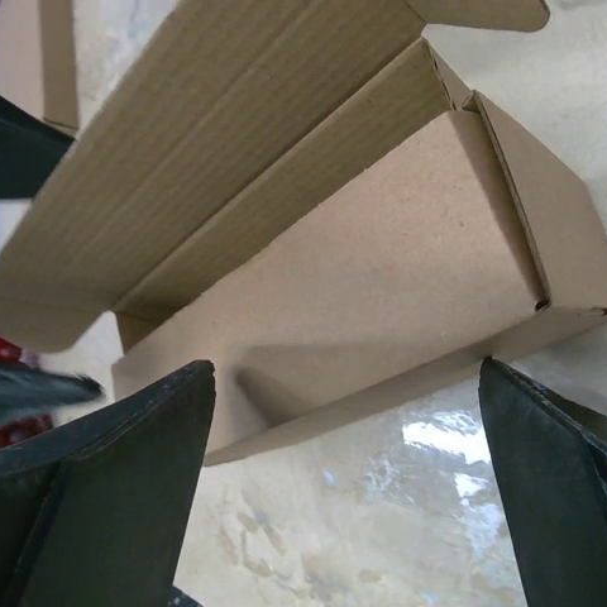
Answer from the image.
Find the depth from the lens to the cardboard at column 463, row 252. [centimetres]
10.8
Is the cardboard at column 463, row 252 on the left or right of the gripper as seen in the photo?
right
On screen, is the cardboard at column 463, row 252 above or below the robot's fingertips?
above
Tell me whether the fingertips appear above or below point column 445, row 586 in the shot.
above
